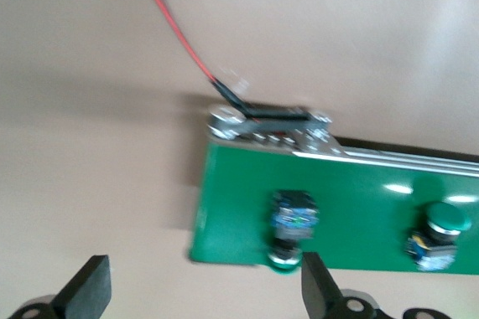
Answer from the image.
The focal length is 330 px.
**Question:** How far is the green button displaced sideways from the gripper fingers?
**Answer:** Right 24.5 centimeters.

**Question:** Where along the depth axis is the green button, counting from the camera?
**Answer:** Approximately 35.0 centimeters.

